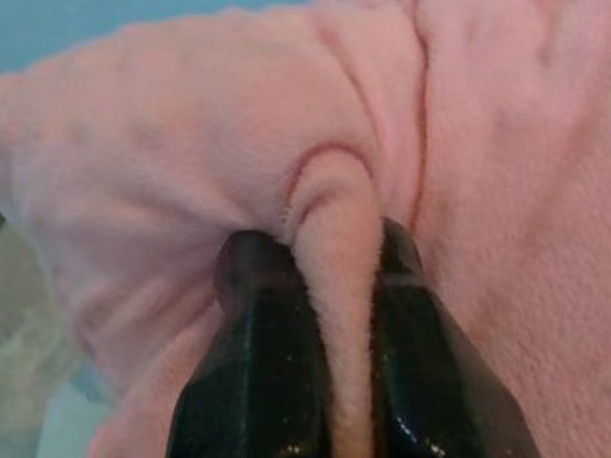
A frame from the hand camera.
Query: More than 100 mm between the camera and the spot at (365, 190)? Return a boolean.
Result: False
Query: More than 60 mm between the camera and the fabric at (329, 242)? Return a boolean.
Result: True
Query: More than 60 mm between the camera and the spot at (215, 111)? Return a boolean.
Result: True
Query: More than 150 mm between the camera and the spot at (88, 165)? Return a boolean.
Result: False
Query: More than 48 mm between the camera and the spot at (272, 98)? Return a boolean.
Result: True
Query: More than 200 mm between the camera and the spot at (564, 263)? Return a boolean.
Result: False
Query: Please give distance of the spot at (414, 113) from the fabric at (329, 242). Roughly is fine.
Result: 45 mm.
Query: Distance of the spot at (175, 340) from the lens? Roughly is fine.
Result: 110 mm.
